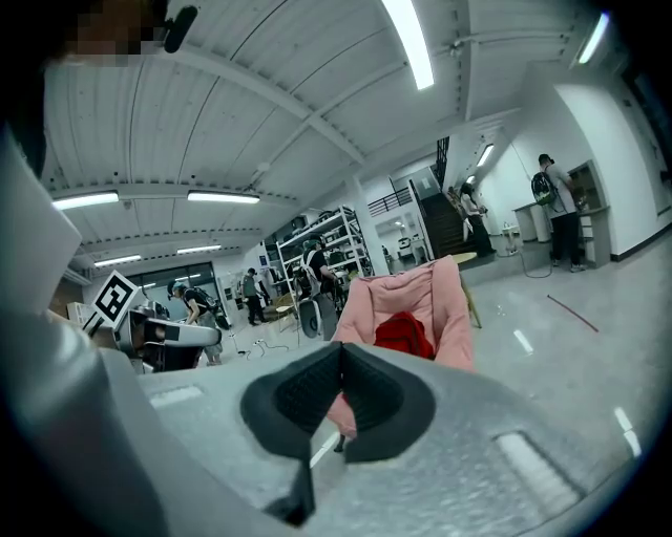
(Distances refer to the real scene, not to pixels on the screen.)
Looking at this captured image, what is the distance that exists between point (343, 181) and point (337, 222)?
3.140 ft

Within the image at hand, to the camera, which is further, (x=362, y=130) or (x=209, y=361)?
(x=362, y=130)

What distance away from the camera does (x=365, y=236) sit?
301.9 cm

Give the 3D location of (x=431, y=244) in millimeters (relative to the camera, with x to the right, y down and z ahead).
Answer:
(2537, -523, 4034)

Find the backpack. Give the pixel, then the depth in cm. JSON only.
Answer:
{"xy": [406, 334], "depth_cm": 60.6}

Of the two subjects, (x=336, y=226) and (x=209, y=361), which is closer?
(x=209, y=361)

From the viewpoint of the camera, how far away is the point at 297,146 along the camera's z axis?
80.88 inches

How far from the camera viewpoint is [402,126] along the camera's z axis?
6.808 ft

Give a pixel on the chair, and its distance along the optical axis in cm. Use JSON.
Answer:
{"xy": [454, 314], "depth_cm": 53.7}

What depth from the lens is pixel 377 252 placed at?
2.960m

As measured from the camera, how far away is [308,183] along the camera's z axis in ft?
10.492

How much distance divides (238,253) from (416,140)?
595.6 cm

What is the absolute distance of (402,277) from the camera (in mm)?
860

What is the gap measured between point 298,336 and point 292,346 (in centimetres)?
36.3

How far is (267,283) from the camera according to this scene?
498.7cm

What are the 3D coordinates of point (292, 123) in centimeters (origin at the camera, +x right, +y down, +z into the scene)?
(-60.0, -179.9, 159.3)

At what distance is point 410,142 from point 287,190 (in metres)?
2.642

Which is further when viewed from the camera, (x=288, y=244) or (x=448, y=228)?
(x=448, y=228)

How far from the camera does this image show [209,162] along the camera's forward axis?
5.328ft
